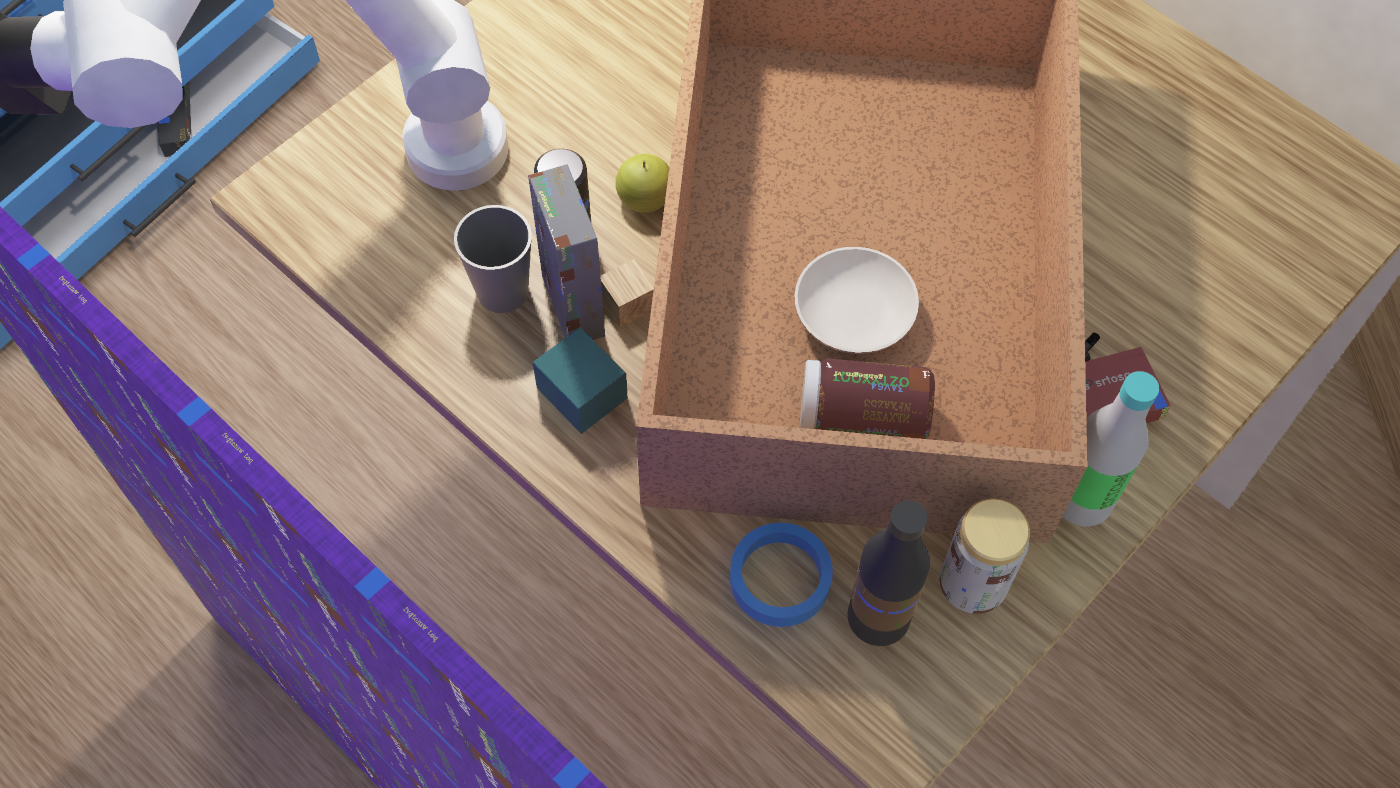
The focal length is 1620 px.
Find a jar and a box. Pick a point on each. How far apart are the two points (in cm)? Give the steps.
Jar: at (868, 398), depth ≈ 156.7 cm
Box: at (580, 380), depth ≈ 159.5 cm
Offset in the image plane ≈ 28.1 cm
Depth offset = 159.5 - 156.7 = 2.8 cm
Straight-line distance = sqrt(offset in the image plane^2 + depth offset^2) = sqrt(28.1^2 + 2.8^2) = 28.2 cm
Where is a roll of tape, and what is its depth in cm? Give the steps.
Pixel: (788, 537)
Edges: (781, 523), (781, 626)
Apparent size = 626 - 523 = 103 px
Actual size ≈ 10.2 cm
Distance = focal length * actual size / apparent size = 1620 * 10.2 / 103 = 160.4 cm
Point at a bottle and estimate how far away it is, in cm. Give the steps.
Pixel: (1113, 450)
Edges: (1087, 442), (1142, 456)
Apparent size = sqrt((1142 - 1087)^2 + (456 - 442)^2) = 57 px
Actual size ≈ 5.0 cm
Distance = focal length * actual size / apparent size = 1620 * 5.0 / 57 = 142.1 cm
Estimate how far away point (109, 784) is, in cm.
227.8
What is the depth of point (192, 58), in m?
2.724
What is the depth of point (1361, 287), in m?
1.722
